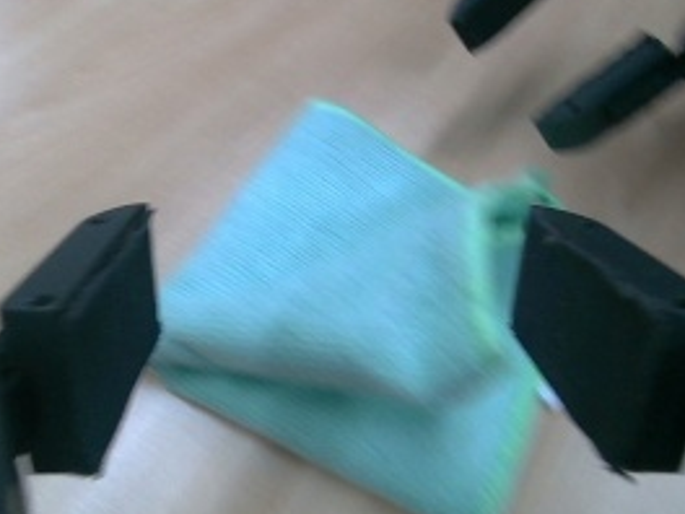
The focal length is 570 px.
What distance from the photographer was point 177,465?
0.175m

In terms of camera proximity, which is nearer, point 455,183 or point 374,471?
point 374,471

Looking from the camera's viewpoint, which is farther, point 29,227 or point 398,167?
point 398,167

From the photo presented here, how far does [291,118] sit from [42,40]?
0.406ft

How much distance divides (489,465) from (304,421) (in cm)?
6.3

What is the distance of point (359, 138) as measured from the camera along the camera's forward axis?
23.9 cm

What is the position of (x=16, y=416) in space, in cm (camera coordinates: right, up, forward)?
(-4.3, -2.1, 7.2)

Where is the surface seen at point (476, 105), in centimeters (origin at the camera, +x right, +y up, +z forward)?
(6.3, 7.2, 27.1)

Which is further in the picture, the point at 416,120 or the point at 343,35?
the point at 343,35

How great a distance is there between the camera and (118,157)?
0.744 feet

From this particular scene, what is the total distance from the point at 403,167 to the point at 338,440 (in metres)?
0.115

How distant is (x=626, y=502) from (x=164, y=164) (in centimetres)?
20.8

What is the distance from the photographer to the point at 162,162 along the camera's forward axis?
22.8 cm

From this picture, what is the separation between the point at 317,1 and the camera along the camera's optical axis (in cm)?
29.1

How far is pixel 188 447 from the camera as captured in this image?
178 mm

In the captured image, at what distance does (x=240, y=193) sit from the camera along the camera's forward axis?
22.4cm

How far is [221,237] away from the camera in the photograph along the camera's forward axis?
0.698ft

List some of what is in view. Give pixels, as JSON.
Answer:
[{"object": "cloth", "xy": [361, 341]}]
